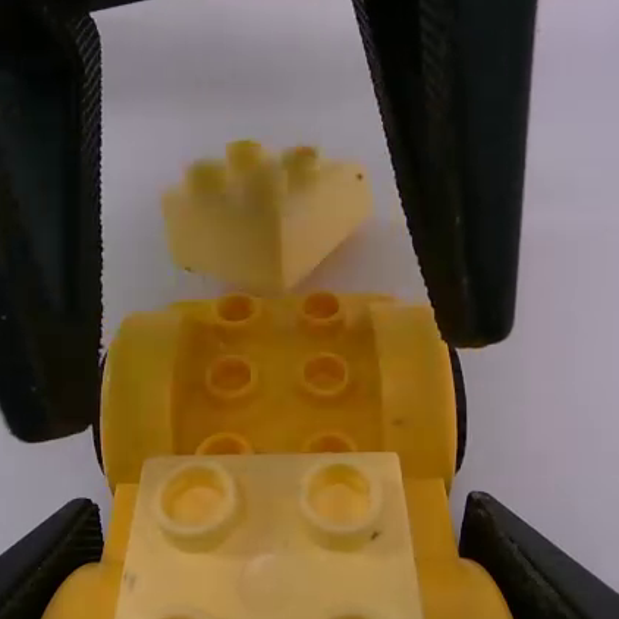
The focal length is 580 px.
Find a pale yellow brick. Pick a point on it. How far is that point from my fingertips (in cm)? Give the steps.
Where the fingertips would meet: at (278, 528), depth ≈ 9.5 cm
Pale yellow brick: at (269, 547), depth ≈ 6.3 cm
Ahead = object depth - fingertip depth = 6.3 - 9.5 = -3.2 cm
Right of the fingertips ≈ -0.1 cm
Down from the fingertips ≈ -0.9 cm
Distance = sqrt(ahead^2 + right^2 + down^2) = sqrt((-3.2)^2 + (-0.1)^2 + (-0.9)^2) = 3.3 cm
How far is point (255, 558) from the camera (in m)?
0.063
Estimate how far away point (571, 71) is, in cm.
22.0
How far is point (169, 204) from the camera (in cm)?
15.3
